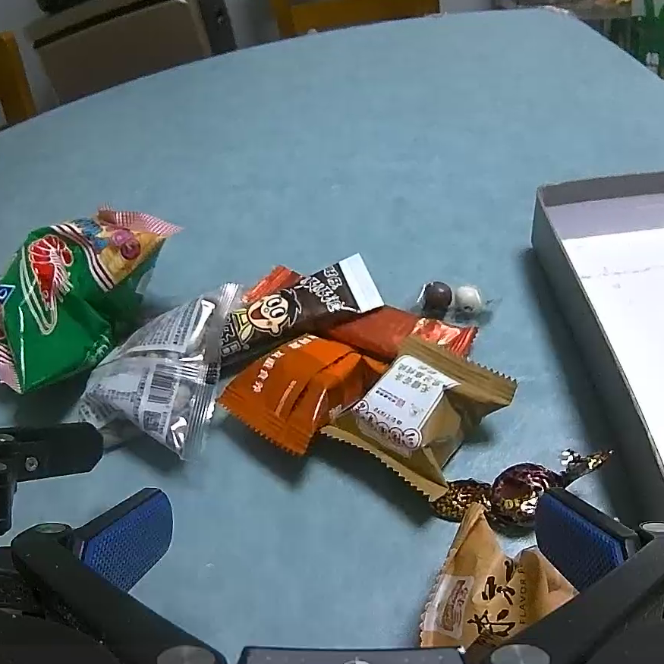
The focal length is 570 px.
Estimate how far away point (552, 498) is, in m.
0.116
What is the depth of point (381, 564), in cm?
20.7
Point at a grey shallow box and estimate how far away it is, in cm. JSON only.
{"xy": [657, 199], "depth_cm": 28.7}
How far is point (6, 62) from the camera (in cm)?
61.8
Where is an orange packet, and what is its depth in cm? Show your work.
Location: (291, 390)
Edges: (255, 429), (342, 344)
Size in pixels = sqrt((342 - 255)^2 + (429 - 344)^2) = 122 px
True size: about 5.4 cm
Depth = focal length * true size / size in pixels = 570 * 5.4 / 122 = 25.2 cm
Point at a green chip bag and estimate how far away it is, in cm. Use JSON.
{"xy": [63, 301], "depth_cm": 27.3}
